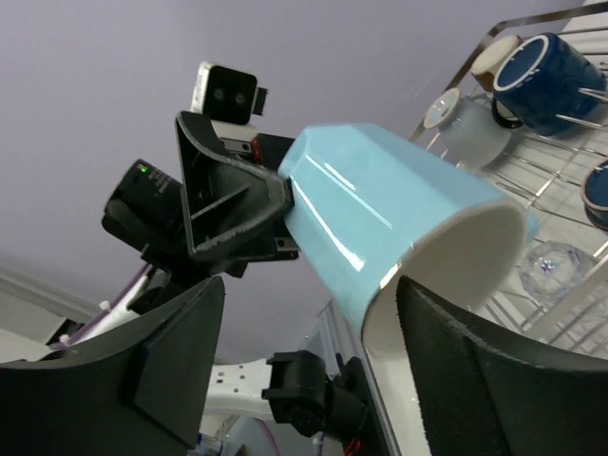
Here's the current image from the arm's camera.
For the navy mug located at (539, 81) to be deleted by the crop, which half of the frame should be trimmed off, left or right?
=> Right
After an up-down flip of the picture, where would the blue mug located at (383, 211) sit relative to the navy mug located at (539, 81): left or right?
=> Left
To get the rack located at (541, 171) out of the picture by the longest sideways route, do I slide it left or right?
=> Left
